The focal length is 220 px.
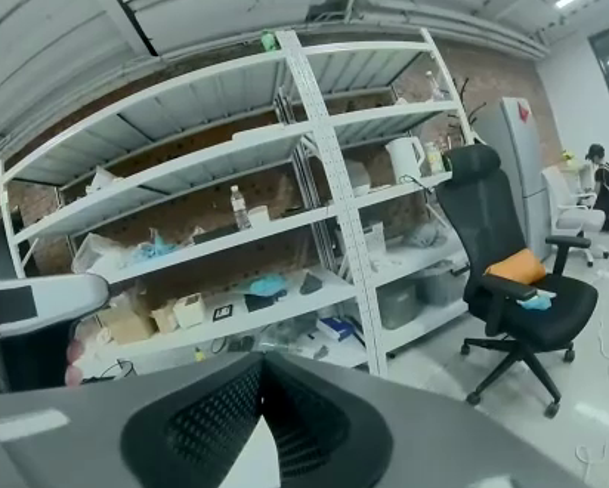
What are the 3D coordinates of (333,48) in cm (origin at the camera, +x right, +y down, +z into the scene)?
(19.2, -102.7, 96.6)

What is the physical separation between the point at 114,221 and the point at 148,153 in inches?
23.76

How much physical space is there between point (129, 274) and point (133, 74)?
5.332ft

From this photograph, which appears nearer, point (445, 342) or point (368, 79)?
point (445, 342)

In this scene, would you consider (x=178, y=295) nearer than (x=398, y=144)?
No

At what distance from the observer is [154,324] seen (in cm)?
106.5

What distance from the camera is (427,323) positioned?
4.153 ft

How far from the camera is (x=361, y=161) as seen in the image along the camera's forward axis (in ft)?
5.666

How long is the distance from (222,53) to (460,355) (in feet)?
8.825

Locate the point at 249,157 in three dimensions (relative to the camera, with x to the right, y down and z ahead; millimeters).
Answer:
(-308, -501, 1202)

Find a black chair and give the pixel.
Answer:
(528, 299)

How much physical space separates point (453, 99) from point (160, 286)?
2.397 metres

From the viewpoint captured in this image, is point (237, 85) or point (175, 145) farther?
point (175, 145)

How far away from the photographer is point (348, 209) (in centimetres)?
106.3

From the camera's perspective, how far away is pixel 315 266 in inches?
64.19

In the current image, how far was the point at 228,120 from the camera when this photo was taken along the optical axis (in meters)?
1.422

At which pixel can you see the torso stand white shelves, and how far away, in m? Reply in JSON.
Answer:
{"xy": [231, 238], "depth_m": 0.963}

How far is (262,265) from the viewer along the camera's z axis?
1.647 m

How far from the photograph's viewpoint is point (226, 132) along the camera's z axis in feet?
4.806
